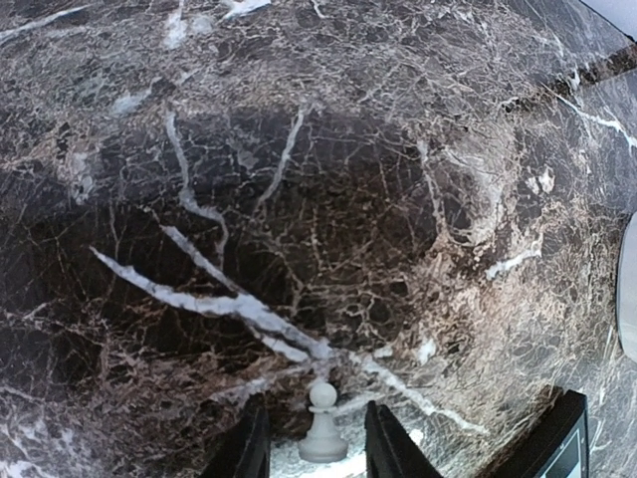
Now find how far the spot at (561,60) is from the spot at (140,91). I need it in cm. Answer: That's roughly 25 cm.
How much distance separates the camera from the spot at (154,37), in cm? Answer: Roughly 9 cm.
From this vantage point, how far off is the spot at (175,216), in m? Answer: The depth is 0.09 m.
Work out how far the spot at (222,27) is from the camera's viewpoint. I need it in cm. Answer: 10 cm, roughly.
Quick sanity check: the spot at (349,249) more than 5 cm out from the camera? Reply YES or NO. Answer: YES
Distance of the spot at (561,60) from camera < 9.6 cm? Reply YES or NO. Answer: NO
